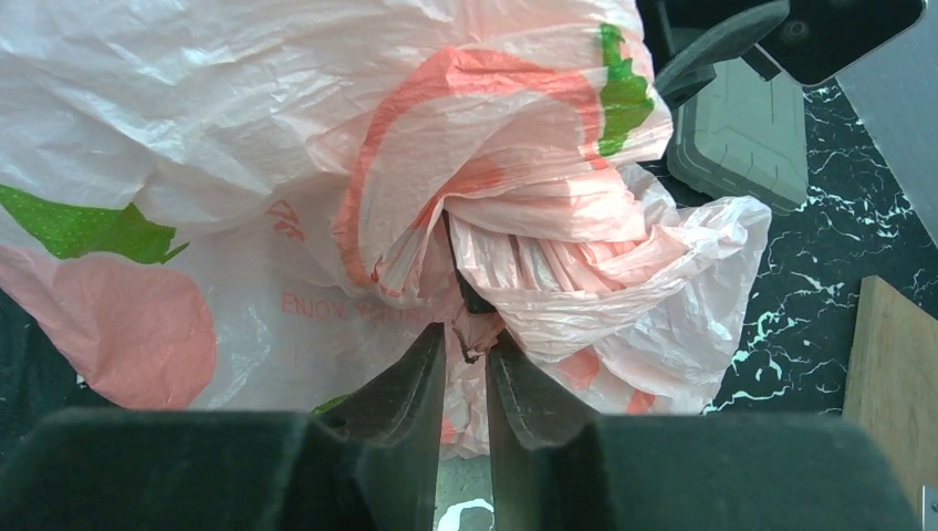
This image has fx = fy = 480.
[request] Determine if the green leaf seen at [76, 231] is positioned left of the end effector.
[reply] Yes.
[request] Is the gripper currently to the right of the grey case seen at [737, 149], so that it must move left?
[reply] No.
[request] Is the bag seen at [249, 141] sitting left or right of the fingertips? Reply in plain English.
[reply] Left!
[request] Along the approach direction, how far is the grey case past the fingertips? A rough figure will do. Reply in plain English.
[reply] 24 cm from the fingertips.
